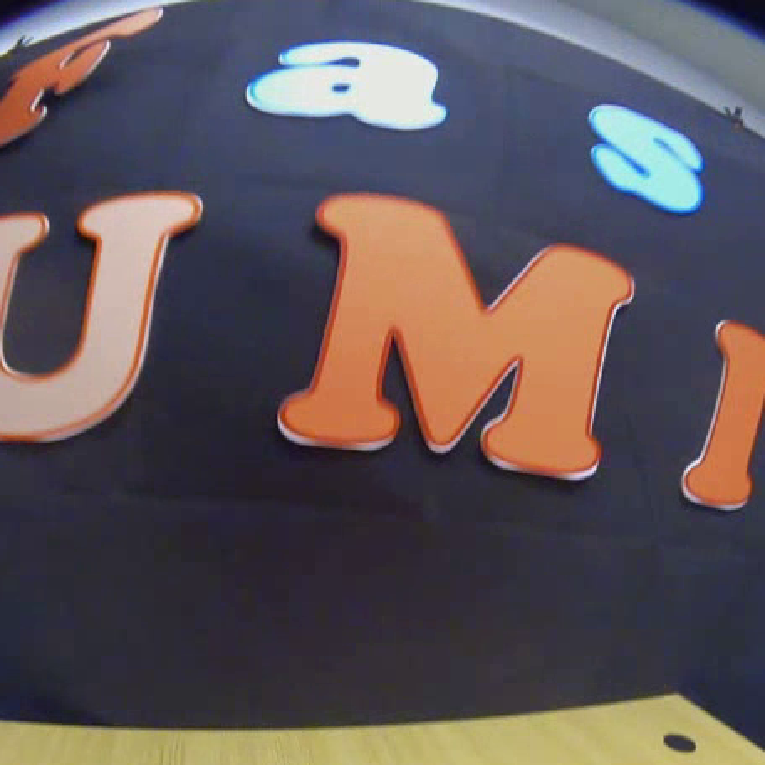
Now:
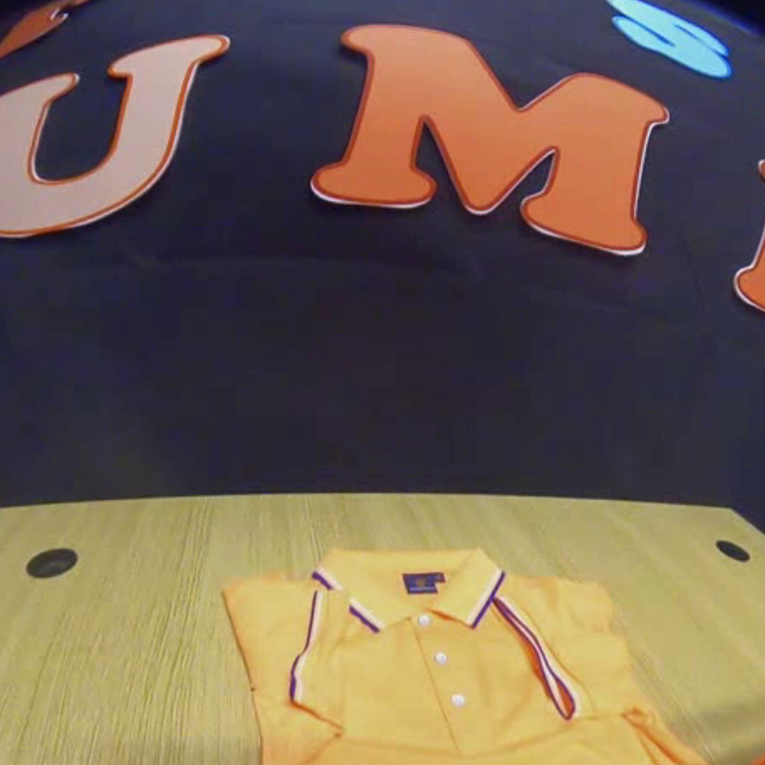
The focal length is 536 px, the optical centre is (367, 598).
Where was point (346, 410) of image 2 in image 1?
[309, 648]
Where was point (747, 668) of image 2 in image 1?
out of view
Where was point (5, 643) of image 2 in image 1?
out of view
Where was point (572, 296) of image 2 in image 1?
[522, 527]
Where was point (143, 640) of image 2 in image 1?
out of view
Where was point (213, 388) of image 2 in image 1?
[184, 624]
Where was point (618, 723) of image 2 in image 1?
out of view
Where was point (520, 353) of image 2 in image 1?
[473, 587]
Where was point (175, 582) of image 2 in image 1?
out of view
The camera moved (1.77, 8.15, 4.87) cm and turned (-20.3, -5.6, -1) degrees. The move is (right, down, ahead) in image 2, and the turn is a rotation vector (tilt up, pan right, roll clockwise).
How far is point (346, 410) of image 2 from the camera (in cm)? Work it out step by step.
Same point in image 1: (309, 648)
Lens distortion: too large to triangulate
Depth by eye ≈ 56.0 cm
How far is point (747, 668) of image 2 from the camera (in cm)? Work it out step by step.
Same point in image 1: out of view, so can't triangulate
Depth by eye ≈ 38.6 cm
